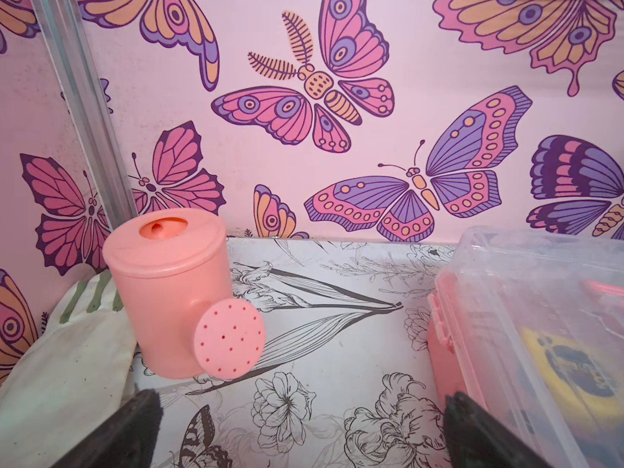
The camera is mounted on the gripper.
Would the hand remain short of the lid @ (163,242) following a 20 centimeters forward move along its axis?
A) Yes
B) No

B)

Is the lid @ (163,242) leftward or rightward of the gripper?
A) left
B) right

A)

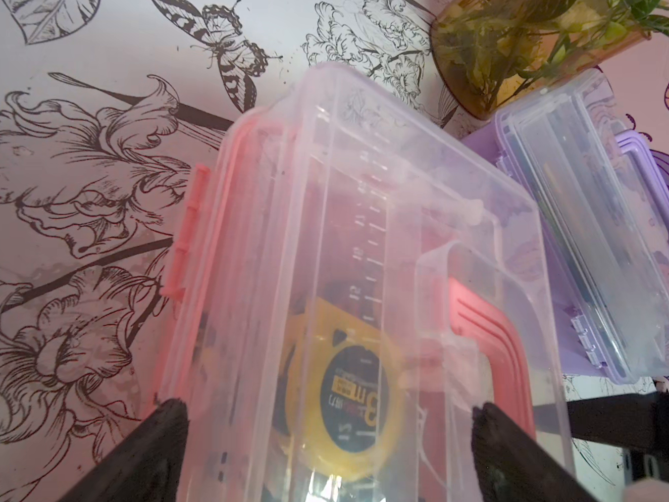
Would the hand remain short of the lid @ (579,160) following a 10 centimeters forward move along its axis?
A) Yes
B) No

A)

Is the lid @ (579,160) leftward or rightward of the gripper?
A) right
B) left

A)

